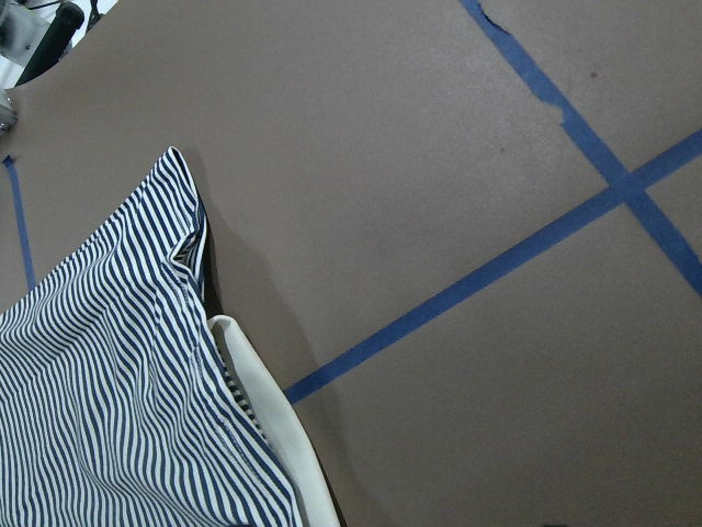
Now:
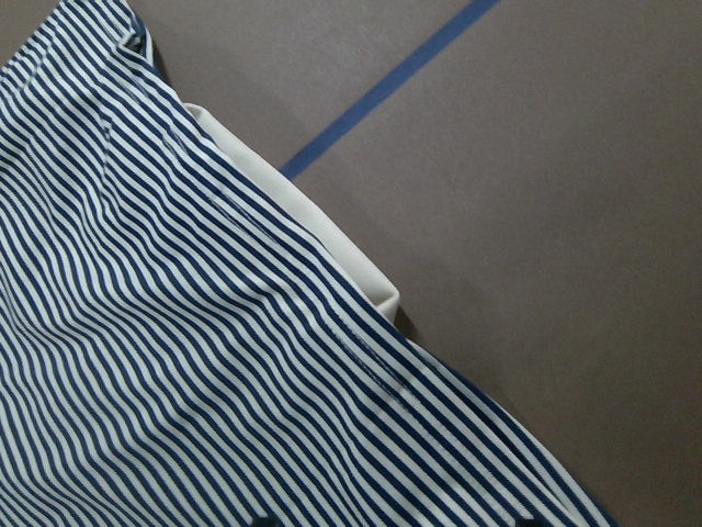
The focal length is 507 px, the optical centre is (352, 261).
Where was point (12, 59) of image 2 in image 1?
[102, 226]
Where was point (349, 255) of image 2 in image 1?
[322, 509]
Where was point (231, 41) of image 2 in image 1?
[268, 249]
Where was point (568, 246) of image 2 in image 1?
out of view
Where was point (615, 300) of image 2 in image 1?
out of view
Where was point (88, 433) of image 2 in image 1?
out of view
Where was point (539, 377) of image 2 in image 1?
out of view
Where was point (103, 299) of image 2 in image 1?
[134, 476]
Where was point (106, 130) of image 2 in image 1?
[157, 321]
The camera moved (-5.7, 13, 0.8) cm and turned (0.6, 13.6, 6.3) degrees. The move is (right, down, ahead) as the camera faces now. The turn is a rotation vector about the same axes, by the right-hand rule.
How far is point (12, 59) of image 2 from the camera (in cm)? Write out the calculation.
Match in image 1: (102, 226)
Lens distortion: small
With the camera's turn undone = (102, 226) rotated by (-0.6, -13.6, -6.3) degrees = (-73, 266)
Disparity in y = 266 − 59 = 207 px
Pixels from centre = 266 − 261 = 5 px
Depth = (focal length × move down − pixels from centre × move ahead) / disparity = (507 × 13 − 5 × 0.8) / 207 = (6591 − 4) / 207 = 6587 / 207 = 31.8 cm
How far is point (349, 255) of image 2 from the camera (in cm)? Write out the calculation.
Match in image 1: (322, 509)
Lens distortion: small
With the camera's turn undone = (322, 509) rotated by (-0.6, -13.6, -6.3) degrees = (226, 534)
Disparity in y = 534 − 255 = 279 px
Pixels from centre = 534 − 261 = 273 px
Depth = (focal length × move down − pixels from centre × move ahead) / disparity = (507 × 13 − 273 × 0.8) / 279 = (6591 − 218.4) / 279 = 6372.6 / 279 = 22.8 cm
